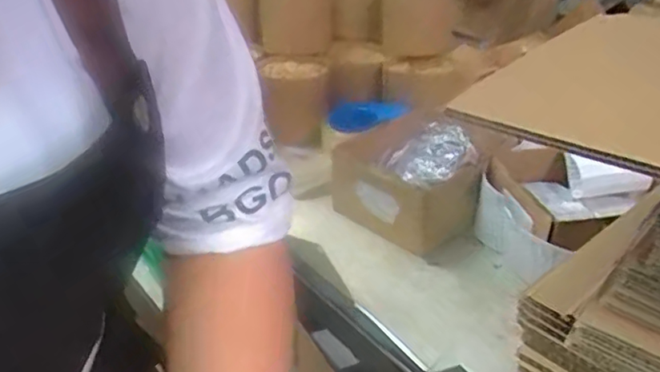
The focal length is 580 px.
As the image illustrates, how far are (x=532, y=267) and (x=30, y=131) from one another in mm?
512

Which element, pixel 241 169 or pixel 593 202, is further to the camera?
pixel 593 202

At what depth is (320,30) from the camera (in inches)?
41.82

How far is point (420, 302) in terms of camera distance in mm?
611

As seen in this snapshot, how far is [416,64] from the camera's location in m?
0.993

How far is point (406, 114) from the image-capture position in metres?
0.863

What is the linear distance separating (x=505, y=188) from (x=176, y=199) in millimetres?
416

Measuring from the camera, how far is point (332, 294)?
2.048 ft

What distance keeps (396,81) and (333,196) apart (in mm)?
292

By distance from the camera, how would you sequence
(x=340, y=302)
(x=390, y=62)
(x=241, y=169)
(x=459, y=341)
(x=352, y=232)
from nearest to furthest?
(x=241, y=169)
(x=459, y=341)
(x=340, y=302)
(x=352, y=232)
(x=390, y=62)

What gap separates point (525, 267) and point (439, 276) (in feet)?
0.294

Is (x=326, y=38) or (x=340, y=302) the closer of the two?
(x=340, y=302)

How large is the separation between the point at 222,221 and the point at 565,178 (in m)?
0.502

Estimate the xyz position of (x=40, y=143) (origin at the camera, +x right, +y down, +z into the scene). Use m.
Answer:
(-0.091, -0.013, 0.182)

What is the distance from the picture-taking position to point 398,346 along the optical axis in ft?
1.782

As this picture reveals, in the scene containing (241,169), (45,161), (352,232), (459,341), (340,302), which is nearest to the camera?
(45,161)

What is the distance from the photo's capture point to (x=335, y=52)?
1036 millimetres

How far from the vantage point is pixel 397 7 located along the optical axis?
3.483ft

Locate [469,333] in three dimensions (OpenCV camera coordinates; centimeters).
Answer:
(13.7, 14.4, 56.5)

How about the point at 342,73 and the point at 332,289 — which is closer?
the point at 332,289

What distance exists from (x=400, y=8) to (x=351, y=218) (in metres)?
0.500

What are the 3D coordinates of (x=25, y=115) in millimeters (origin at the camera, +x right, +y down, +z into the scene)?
(-95, -22, 179)

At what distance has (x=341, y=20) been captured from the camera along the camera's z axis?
1052 mm
